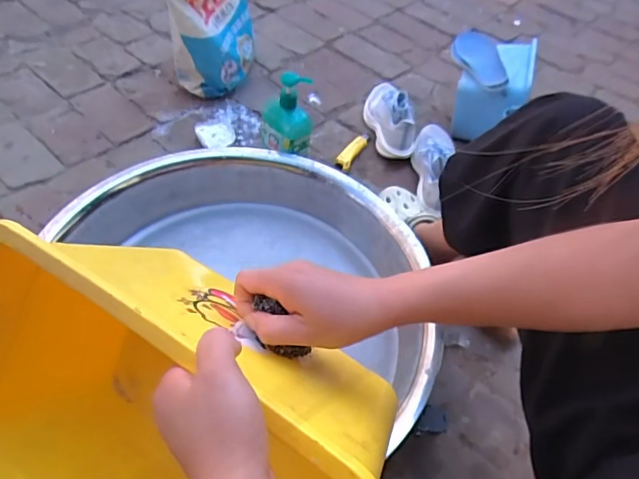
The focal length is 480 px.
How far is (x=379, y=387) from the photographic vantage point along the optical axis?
450 millimetres

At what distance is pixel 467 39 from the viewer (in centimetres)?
123.4

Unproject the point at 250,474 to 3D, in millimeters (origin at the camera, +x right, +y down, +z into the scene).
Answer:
(-36, 122, 250)

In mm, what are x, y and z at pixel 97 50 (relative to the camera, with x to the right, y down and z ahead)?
(-634, -539, 1382)

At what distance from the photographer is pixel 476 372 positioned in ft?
2.77

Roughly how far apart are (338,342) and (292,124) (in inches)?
24.19

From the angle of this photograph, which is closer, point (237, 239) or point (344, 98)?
point (237, 239)

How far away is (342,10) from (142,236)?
3.713 ft

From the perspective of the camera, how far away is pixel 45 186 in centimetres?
102.7

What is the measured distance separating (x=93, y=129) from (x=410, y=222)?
78.3 cm

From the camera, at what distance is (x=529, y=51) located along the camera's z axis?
1.12 metres

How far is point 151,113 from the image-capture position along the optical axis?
1.20m

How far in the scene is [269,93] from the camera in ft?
4.32

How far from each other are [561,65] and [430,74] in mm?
423

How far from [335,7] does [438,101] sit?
1.854ft

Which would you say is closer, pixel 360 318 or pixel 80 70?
pixel 360 318

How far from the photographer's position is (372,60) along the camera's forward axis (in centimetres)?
143.4

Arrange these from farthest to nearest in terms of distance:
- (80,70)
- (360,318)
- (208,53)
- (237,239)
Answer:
(80,70) > (208,53) > (237,239) > (360,318)

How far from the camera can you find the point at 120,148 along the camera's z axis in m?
1.11

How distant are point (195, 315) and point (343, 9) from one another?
1.50 m

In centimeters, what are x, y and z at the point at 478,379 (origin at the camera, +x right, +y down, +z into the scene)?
(27.5, 24.2, 83.7)

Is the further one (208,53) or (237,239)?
(208,53)

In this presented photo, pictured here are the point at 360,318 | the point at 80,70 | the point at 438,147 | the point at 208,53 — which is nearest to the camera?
the point at 360,318
